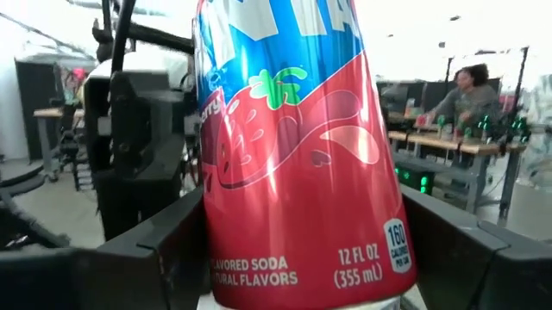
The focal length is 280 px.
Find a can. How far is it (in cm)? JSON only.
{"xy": [311, 244], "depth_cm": 6.9}
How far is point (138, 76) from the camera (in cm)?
15.7
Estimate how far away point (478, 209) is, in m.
3.231
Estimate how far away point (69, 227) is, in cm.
254.2
